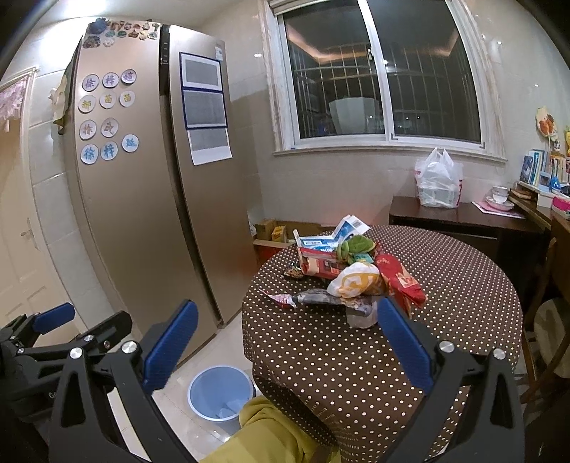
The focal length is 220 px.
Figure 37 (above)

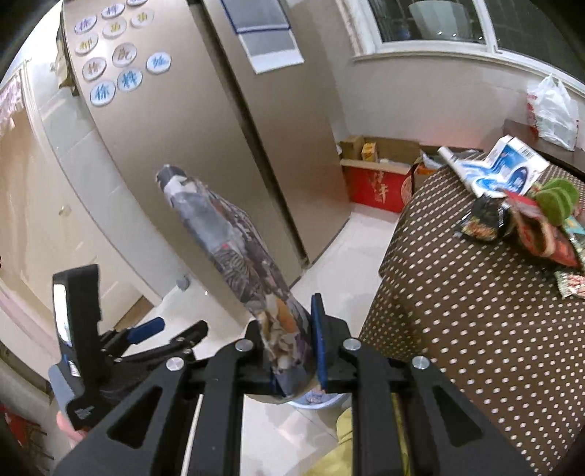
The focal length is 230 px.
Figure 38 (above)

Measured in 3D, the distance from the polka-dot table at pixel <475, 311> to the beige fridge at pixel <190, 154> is 73.3 centimetres.
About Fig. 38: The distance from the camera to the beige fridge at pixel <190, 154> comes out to 59.3 centimetres.
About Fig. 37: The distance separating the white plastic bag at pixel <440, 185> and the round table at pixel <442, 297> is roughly 87.4 centimetres.
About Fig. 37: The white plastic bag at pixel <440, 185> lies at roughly 90.0 centimetres from the camera.
